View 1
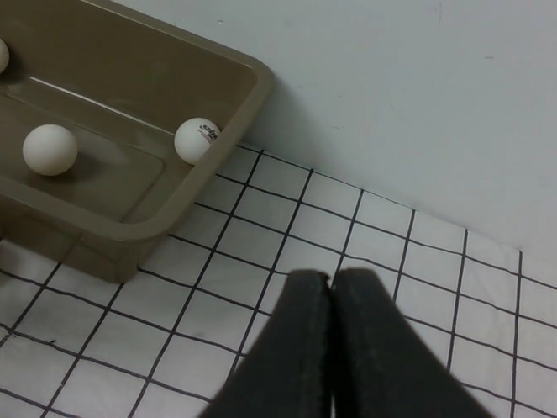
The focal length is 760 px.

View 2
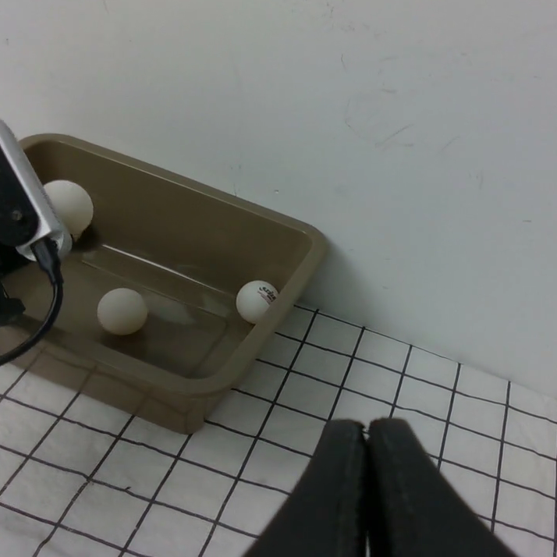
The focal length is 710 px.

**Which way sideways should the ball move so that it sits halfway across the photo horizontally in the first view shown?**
right

